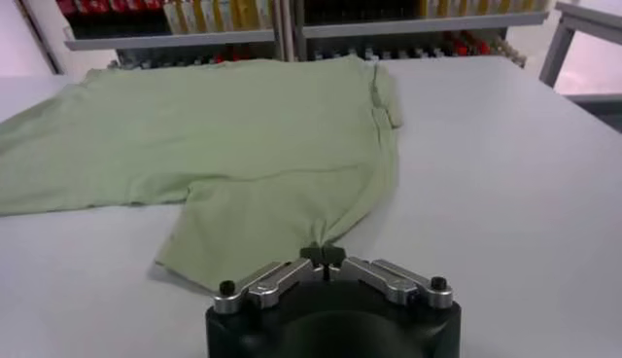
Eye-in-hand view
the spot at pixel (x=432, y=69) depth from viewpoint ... 543 millimeters
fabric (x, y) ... (x=253, y=146)
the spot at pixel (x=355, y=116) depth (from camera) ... 418 millimeters
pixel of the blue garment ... blue garment not visible
